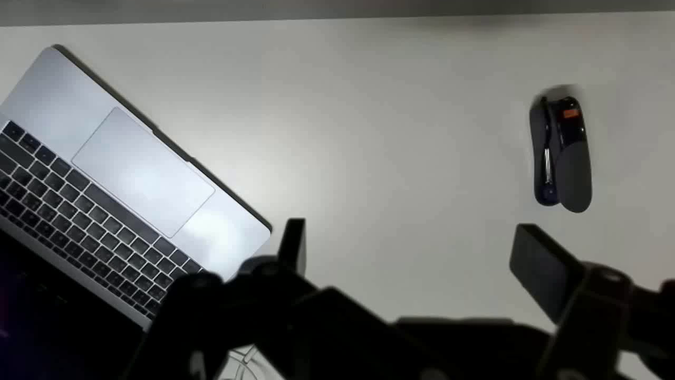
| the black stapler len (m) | 0.137 |
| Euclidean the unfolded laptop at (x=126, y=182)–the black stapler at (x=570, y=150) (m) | 0.486 |
